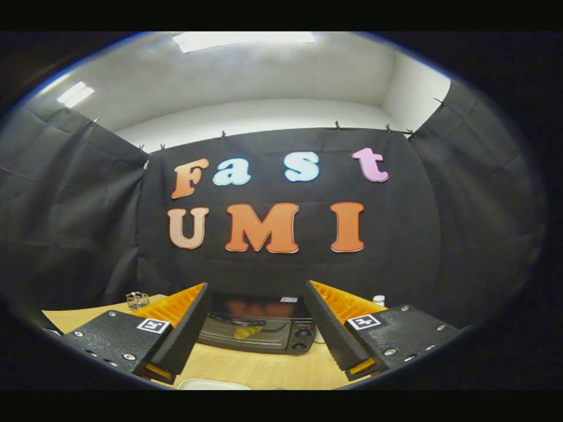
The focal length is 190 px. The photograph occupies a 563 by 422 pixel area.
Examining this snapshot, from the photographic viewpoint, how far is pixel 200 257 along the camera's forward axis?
988 millimetres

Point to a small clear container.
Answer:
[138, 300]

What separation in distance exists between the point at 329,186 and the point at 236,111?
4.680 feet

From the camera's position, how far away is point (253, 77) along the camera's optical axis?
1481 millimetres

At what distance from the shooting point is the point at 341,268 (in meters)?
0.887

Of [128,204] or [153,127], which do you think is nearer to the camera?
[128,204]

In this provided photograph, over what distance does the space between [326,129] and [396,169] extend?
0.500 meters

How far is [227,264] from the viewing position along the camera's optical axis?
96.1 centimetres

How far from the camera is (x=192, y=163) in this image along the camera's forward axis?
44.64 inches

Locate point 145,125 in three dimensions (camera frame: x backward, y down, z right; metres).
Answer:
(-1.735, -1.283, -1.651)

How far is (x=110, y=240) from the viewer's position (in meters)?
0.802

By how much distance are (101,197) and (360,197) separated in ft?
4.822

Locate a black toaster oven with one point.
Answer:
[257, 328]

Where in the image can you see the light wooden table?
(251, 366)

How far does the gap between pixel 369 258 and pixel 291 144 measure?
32.82 inches

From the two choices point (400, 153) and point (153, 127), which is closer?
point (400, 153)

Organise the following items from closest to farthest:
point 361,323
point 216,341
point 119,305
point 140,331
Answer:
point 140,331 < point 361,323 < point 216,341 < point 119,305

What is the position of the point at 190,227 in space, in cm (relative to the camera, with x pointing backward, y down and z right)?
(-103.4, 10.6, -52.9)

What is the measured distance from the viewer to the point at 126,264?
2.904 feet

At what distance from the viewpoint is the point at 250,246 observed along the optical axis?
967 mm
